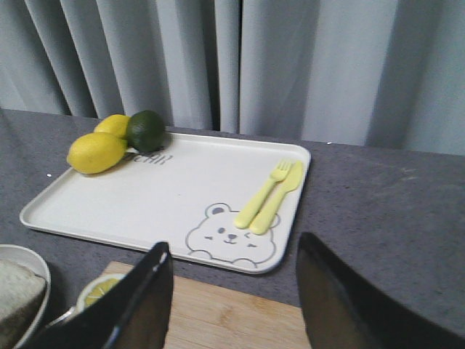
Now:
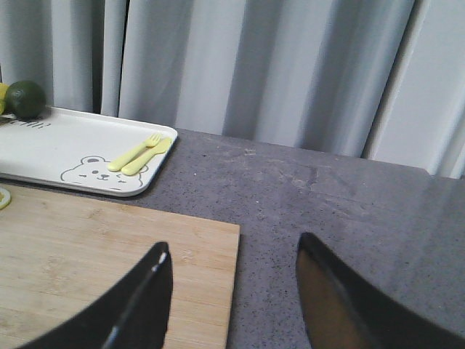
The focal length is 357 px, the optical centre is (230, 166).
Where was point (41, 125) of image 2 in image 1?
[163, 159]
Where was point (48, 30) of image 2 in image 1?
[158, 45]
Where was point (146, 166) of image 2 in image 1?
[277, 215]
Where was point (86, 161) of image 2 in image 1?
[211, 213]
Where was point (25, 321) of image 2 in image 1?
out of view
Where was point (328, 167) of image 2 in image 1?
out of view
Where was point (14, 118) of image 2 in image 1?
[137, 152]
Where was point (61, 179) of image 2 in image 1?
[186, 246]
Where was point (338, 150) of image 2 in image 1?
out of view
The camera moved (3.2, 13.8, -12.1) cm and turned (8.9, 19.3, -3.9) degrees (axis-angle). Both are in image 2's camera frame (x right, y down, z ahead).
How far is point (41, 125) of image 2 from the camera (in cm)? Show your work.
In image 1: (163, 159)
Lens distortion: small
Without the rotation = (163, 159) rotated by (-8.9, -19.3, 3.9) degrees = (22, 208)
Disparity in y = 208 - 125 = 83 px
Pixels from centre = 208 - 166 = 42 px
Depth = (focal length * move down - pixels from centre * move ahead) / disparity = (357 * 13.8 - 42 * (-12.1)) / 83 = (4926.6 - (-508.2)) / 83 = 5434.8 / 83 = 65.5 cm
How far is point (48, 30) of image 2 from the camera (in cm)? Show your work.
In image 1: (158, 45)
Lens distortion: small
Without the rotation = (158, 45) rotated by (-8.9, -19.3, 3.9) degrees = (32, 84)
Disparity in y = 84 - 30 = 54 px
Pixels from centre = 84 - 166 = -82 px
Depth = (focal length * move down - pixels from centre * move ahead) / disparity = (357 * 13.8 - (-82) * (-12.1)) / 54 = (4926.6 - 992.2) / 54 = 3934.4 / 54 = 72.9 cm
